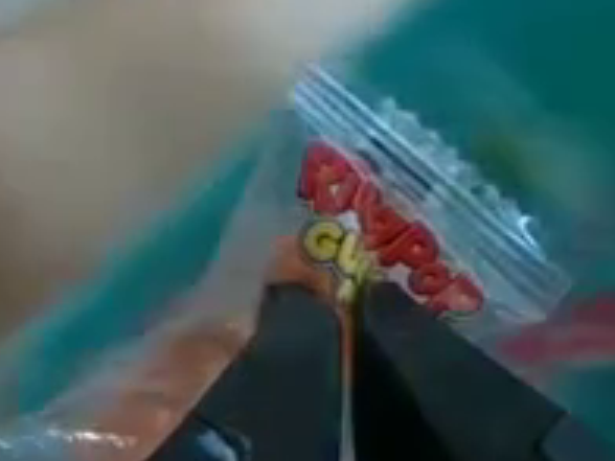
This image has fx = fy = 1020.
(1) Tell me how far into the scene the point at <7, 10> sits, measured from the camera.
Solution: 25.3 cm
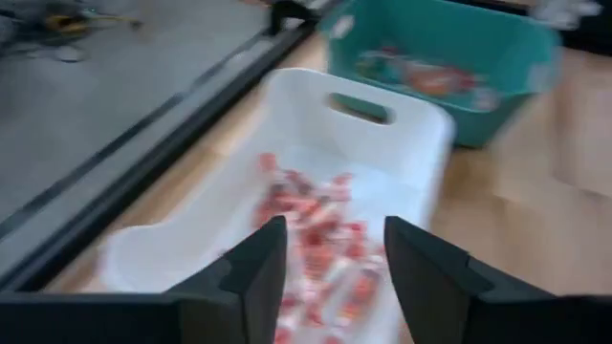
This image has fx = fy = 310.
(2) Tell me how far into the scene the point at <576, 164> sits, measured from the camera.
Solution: 29.3 cm
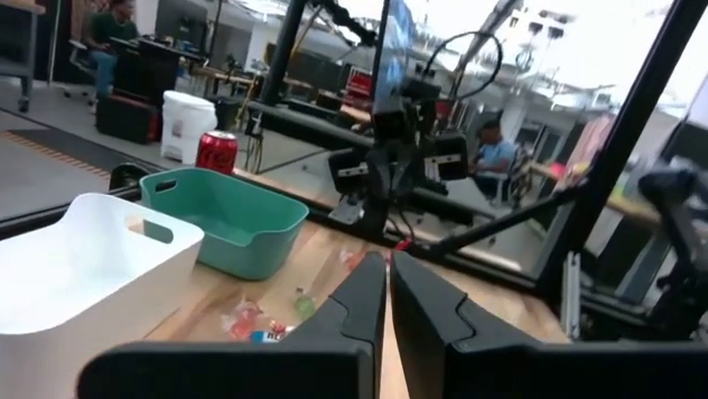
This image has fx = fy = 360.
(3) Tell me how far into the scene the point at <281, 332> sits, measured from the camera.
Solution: 37.8 cm
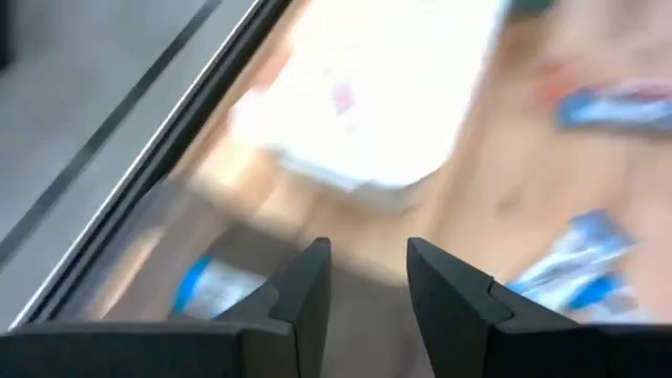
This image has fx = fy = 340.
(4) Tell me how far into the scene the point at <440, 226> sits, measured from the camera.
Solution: 26.1 cm
